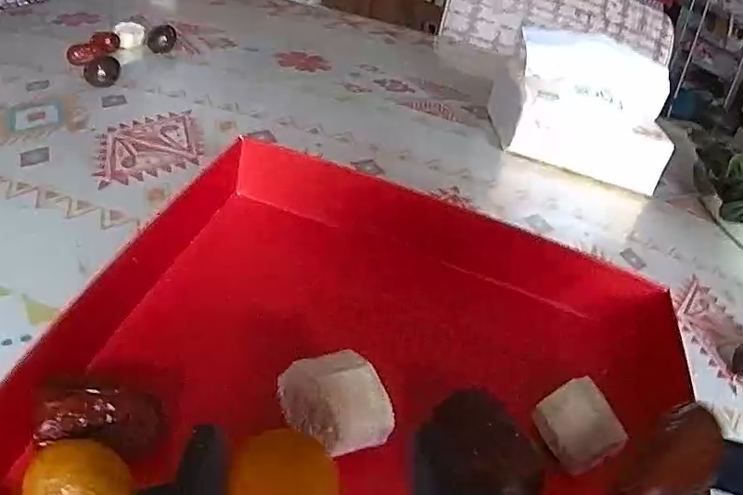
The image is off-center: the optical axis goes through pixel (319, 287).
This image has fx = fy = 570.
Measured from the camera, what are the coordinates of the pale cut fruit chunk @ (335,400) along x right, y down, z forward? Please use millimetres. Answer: (5, 34, 173)
